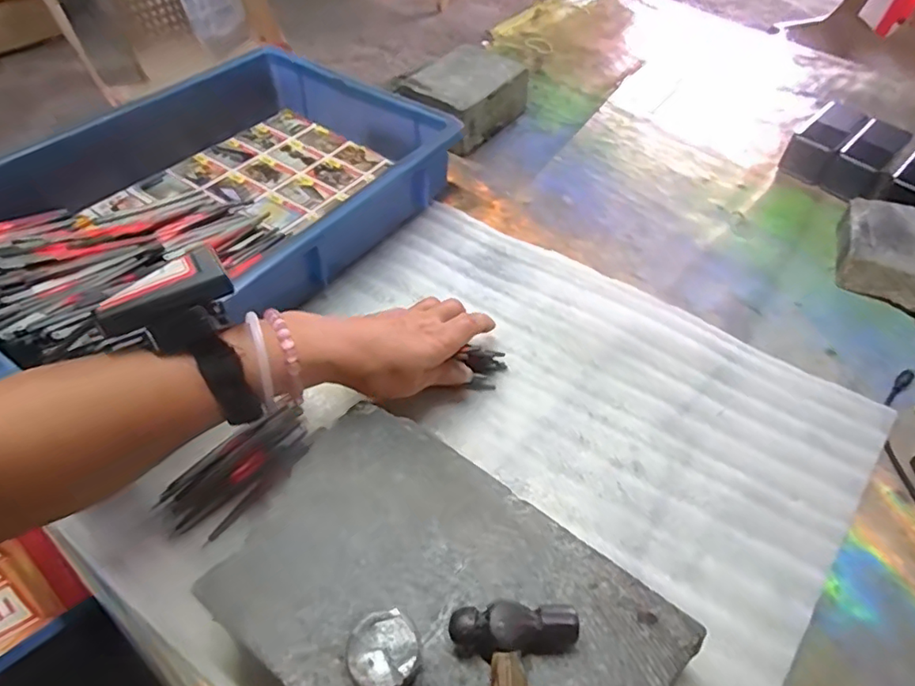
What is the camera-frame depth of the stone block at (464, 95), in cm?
68.6
